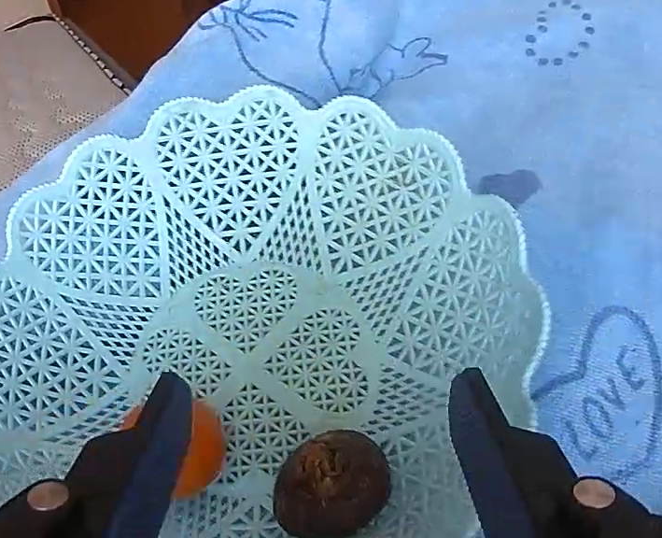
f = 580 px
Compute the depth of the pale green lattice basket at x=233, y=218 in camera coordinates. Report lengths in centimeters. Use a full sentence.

In camera coordinates, the pale green lattice basket at x=233, y=218 has a depth of 26.8 centimeters.

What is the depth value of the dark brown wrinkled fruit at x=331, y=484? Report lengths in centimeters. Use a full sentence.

The photo places the dark brown wrinkled fruit at x=331, y=484 at a depth of 17.6 centimeters.

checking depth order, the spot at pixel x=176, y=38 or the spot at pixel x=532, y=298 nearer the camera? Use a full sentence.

Checking the spot at pixel x=176, y=38 against the spot at pixel x=532, y=298, the one with less depth is the spot at pixel x=532, y=298.

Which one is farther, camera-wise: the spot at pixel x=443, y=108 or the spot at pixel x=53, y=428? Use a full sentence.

Depth comparison of the spot at pixel x=443, y=108 and the spot at pixel x=53, y=428: the farther is the spot at pixel x=443, y=108.

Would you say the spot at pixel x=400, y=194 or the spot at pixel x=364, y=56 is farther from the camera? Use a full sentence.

In this photo, of the spot at pixel x=400, y=194 and the spot at pixel x=364, y=56, the more distant one is the spot at pixel x=364, y=56.

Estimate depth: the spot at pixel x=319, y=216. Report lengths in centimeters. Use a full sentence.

From the look of it, the spot at pixel x=319, y=216 is 26.2 centimeters from the camera.

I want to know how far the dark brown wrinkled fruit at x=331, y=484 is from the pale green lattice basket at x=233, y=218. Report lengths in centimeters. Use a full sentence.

The Euclidean distance from the dark brown wrinkled fruit at x=331, y=484 to the pale green lattice basket at x=233, y=218 measures 13.9 centimeters.

